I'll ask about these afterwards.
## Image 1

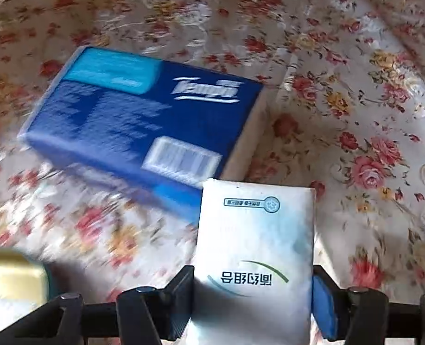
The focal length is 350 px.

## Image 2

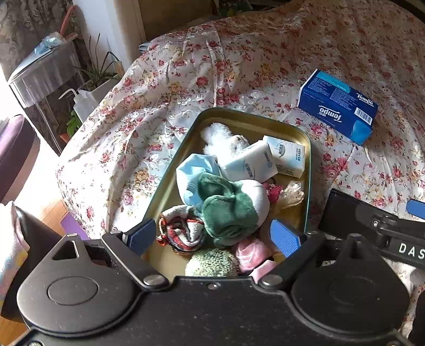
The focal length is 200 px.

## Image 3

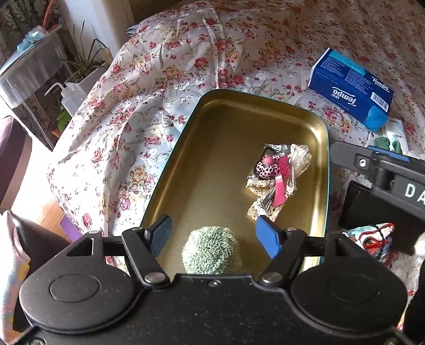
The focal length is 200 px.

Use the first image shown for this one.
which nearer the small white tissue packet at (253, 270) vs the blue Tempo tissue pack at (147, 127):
The small white tissue packet.
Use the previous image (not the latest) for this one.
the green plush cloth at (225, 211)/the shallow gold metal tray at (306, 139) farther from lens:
The shallow gold metal tray.
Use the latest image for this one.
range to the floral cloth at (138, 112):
304 mm.
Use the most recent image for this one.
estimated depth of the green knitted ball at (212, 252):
171 mm.
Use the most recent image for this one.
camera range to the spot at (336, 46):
370 mm.
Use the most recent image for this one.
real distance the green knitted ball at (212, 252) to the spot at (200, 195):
90 mm.
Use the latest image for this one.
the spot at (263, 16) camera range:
336 mm.
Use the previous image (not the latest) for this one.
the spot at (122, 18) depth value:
361 mm.
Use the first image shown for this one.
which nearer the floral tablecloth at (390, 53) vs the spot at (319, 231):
The spot at (319, 231).
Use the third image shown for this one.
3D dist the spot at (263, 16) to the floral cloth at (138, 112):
348 mm.
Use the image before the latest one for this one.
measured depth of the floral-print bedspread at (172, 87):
401 mm.
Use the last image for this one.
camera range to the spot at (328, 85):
273 mm.
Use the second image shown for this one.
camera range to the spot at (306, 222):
224 mm.
